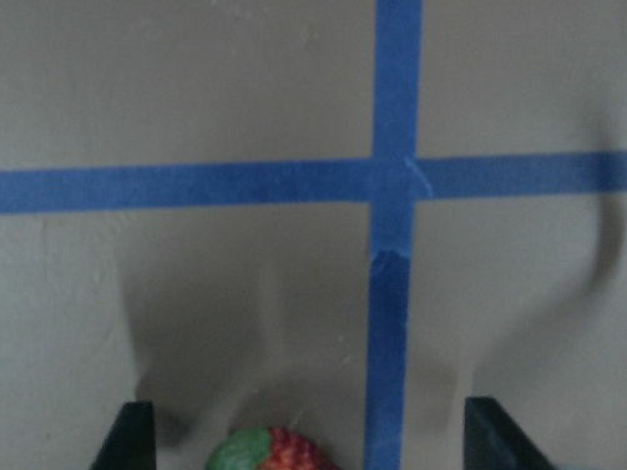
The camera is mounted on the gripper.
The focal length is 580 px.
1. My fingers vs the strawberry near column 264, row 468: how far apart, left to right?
11 millimetres to the left
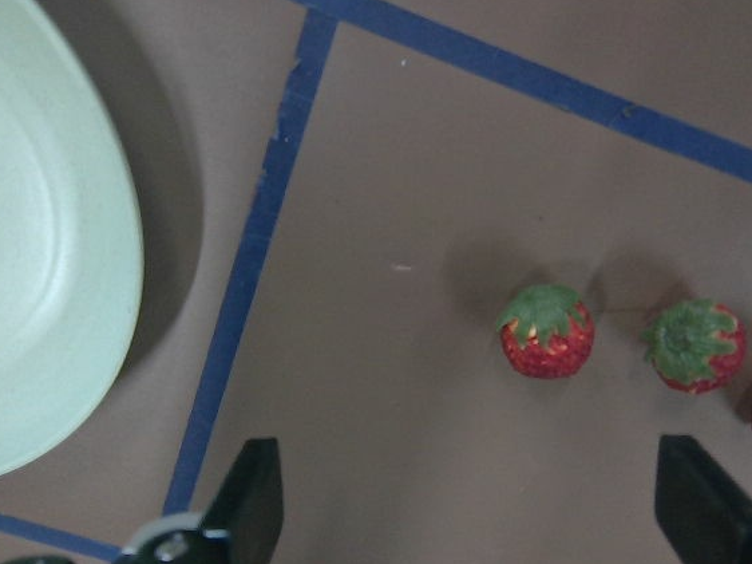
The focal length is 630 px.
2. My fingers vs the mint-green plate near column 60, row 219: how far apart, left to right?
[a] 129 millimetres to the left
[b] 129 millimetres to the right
[a] 129 millimetres to the left
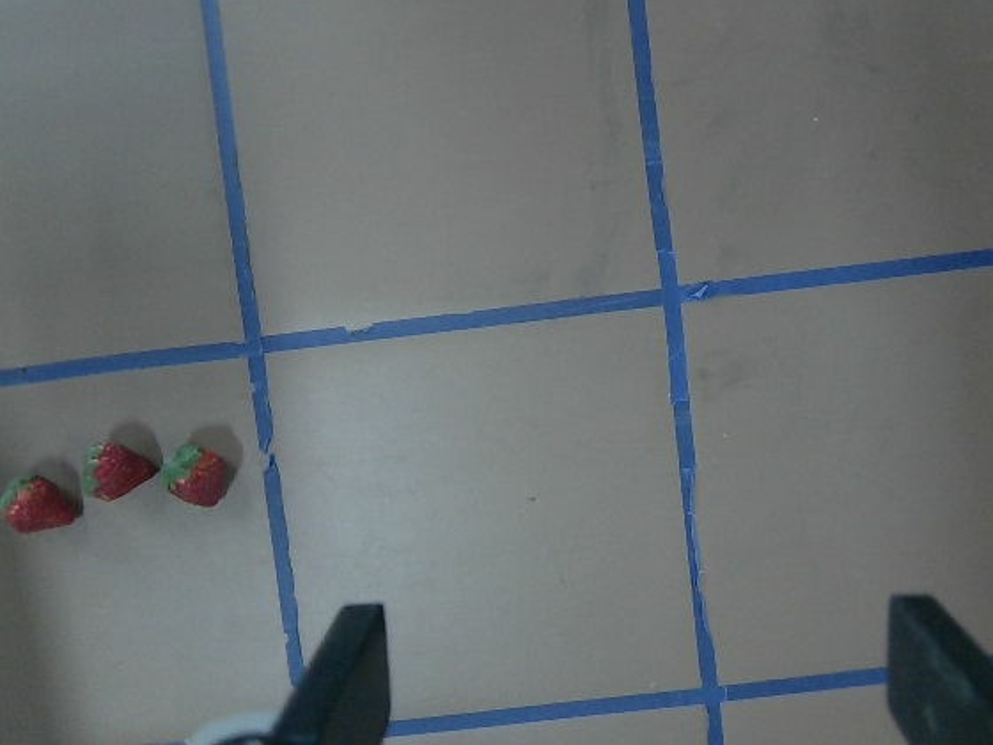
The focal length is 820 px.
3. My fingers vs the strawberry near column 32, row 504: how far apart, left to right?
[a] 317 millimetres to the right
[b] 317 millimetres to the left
[b] 317 millimetres to the left
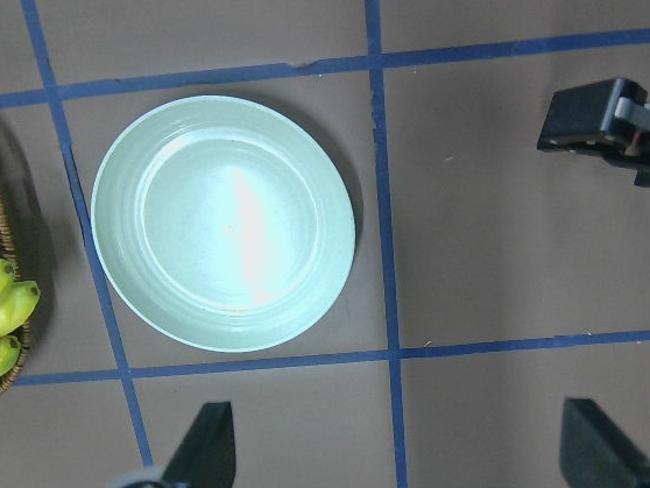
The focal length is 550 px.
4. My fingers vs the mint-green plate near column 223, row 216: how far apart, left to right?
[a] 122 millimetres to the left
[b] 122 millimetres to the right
[a] 122 millimetres to the left
